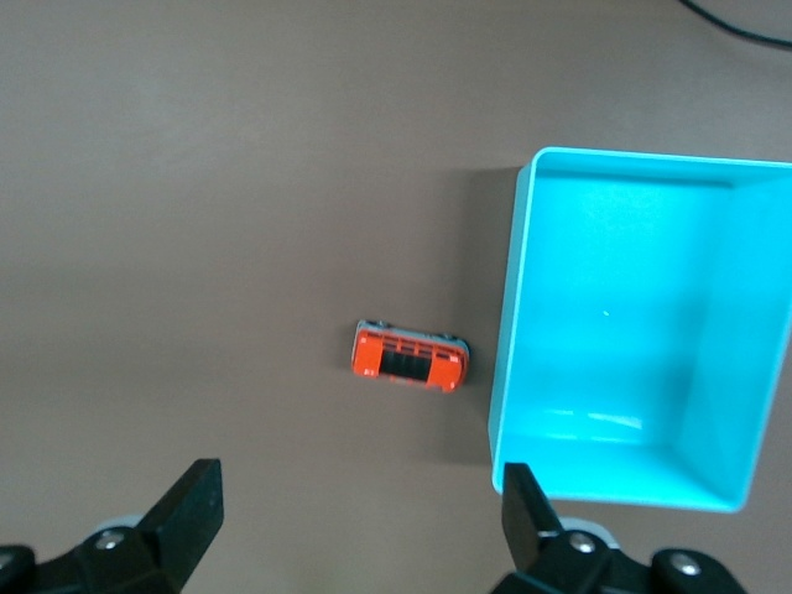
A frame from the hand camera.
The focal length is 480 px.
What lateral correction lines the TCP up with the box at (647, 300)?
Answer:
11.0 inches right
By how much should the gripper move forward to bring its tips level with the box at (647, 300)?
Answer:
13.6 inches
